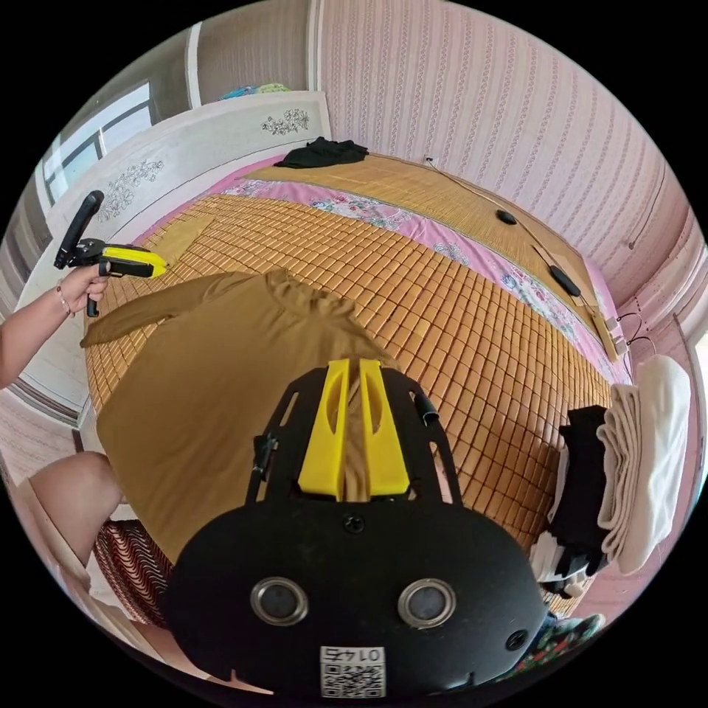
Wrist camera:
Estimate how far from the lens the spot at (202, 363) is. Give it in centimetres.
Maybe 27.8 cm.
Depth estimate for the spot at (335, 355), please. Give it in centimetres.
Roughly 29.6 cm.
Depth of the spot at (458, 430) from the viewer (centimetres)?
It's roughly 25.5 cm from the lens.
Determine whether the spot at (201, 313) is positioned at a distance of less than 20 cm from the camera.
No
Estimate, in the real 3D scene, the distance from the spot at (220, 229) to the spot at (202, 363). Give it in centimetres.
Somewhere around 45.2 cm.
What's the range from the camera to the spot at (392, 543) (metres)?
Looks like 0.039 m.
